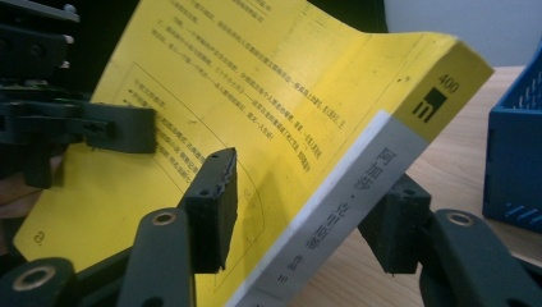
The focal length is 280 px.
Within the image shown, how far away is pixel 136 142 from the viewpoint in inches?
5.36

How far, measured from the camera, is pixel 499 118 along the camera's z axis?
0.167 m

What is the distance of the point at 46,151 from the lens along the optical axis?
0.497 feet

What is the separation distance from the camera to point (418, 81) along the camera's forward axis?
0.071 m

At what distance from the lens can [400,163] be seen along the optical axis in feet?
0.245

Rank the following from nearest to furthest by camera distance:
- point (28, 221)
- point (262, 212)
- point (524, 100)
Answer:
point (262, 212)
point (28, 221)
point (524, 100)

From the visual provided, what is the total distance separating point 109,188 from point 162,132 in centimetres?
4.6

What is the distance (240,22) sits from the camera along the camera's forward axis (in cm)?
13.5

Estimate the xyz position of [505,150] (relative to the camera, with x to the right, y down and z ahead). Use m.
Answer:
(0.149, -0.002, 0.174)

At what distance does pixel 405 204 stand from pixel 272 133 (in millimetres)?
69

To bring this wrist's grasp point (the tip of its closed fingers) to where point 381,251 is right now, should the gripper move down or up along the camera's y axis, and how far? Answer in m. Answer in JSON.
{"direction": "down", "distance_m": 0.021}

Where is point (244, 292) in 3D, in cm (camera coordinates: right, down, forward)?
(-0.9, 4.6, 9.2)

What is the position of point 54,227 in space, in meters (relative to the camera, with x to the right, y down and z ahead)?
(-0.130, 0.044, 0.165)

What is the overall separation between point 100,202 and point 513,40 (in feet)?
6.292

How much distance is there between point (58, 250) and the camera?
163mm

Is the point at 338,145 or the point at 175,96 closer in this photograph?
the point at 338,145

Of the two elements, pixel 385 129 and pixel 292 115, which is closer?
pixel 385 129

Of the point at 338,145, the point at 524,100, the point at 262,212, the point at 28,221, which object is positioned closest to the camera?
the point at 338,145

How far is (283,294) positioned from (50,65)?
202 millimetres

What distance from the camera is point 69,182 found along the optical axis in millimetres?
162

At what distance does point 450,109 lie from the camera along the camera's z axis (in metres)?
0.073

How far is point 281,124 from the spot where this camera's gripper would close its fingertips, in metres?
0.023

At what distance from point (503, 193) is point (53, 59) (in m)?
0.315

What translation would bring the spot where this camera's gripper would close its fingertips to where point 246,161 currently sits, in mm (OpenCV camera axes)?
(-20, -3, 17)

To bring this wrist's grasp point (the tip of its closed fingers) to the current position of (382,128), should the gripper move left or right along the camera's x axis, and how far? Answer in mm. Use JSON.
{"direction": "right", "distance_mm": 22}

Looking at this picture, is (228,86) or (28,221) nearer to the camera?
(228,86)

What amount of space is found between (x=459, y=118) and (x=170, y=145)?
0.340 meters
